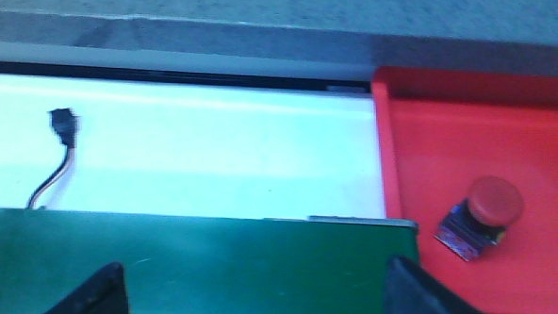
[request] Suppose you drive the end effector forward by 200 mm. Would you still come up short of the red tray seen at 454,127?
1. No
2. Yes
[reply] 2.
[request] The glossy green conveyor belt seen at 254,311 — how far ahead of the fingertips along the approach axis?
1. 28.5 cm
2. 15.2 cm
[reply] 2.
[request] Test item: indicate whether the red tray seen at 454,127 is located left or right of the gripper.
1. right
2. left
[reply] 1.
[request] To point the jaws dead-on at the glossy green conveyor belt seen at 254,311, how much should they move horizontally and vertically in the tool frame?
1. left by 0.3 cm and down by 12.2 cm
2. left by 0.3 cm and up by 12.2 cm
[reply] 1.
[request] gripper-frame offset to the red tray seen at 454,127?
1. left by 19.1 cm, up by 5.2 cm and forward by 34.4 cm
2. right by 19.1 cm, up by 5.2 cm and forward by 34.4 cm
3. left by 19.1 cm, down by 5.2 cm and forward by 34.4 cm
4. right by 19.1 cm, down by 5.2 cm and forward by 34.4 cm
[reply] 4.
